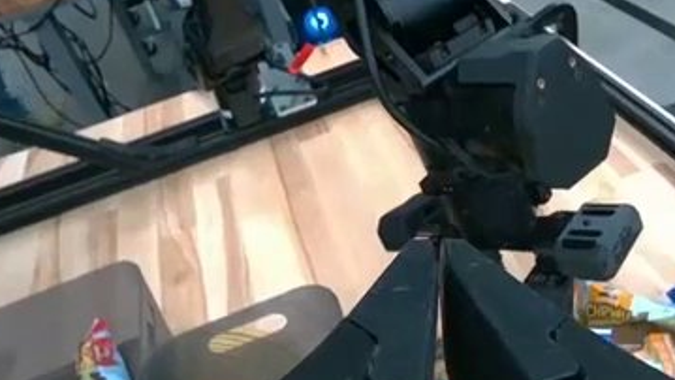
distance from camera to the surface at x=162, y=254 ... 0.639 metres
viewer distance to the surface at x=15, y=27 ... 1.685 metres
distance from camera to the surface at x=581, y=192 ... 0.547 metres
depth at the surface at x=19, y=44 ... 1.701 metres
